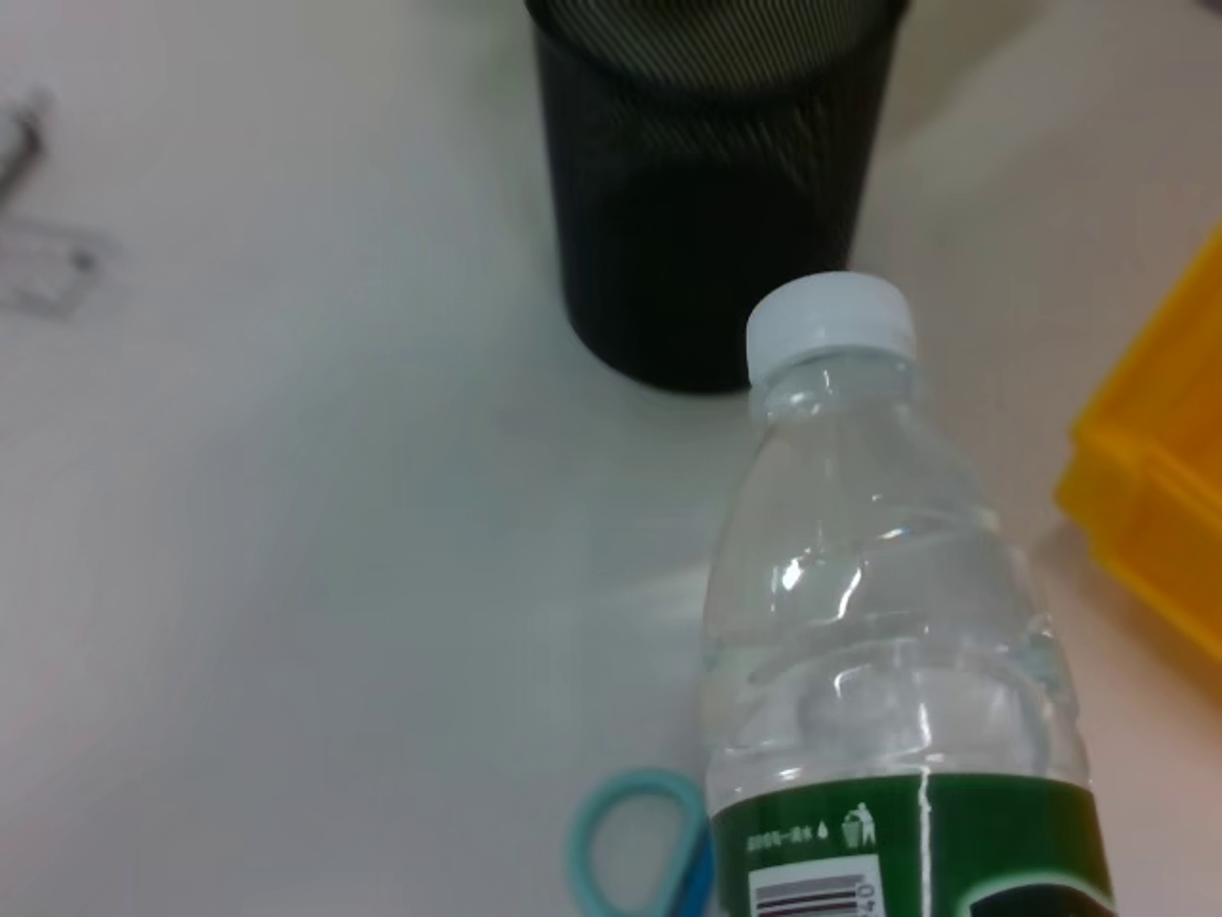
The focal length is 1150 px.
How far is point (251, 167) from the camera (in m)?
0.355
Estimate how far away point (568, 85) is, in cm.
24.2
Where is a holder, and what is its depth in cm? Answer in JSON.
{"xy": [707, 172], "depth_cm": 24.1}
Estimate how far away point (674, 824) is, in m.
0.250
